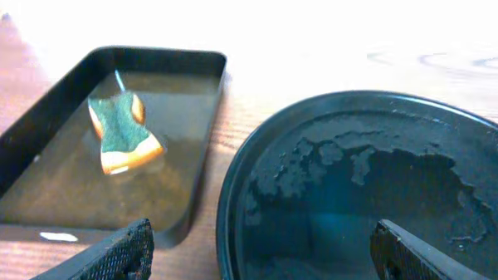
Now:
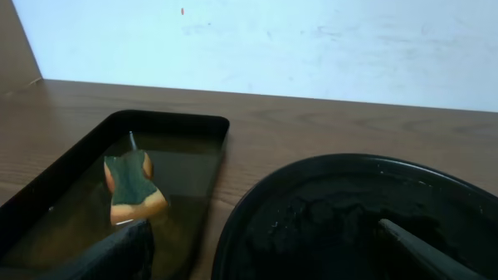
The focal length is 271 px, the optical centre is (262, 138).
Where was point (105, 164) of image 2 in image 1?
[91, 107]
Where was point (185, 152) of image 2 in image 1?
[179, 93]
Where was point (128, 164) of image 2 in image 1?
[115, 107]
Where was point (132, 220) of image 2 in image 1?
[126, 169]
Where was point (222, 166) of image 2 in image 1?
[220, 107]
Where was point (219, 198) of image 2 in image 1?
[219, 141]
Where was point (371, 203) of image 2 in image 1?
[383, 143]
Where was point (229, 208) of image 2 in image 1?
[231, 152]
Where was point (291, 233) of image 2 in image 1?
[298, 177]
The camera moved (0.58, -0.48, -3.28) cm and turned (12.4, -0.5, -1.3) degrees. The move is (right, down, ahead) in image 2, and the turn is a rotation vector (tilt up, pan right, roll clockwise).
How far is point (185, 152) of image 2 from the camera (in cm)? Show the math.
In image 1: (179, 93)
Lens distortion: small
Without the rotation = (179, 93) rotated by (-12.4, 0.5, 1.3) degrees = (183, 150)
Disparity in x = 183 − 185 = -2 px, too small to triangulate
Depth ≈ 40.6 cm
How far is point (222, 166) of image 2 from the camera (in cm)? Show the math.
In image 1: (220, 107)
Lens distortion: small
Without the rotation = (220, 107) rotated by (-12.4, 0.5, 1.3) degrees = (223, 165)
Disparity in x = 223 − 222 = 1 px, too small to triangulate
Depth ≈ 38.8 cm
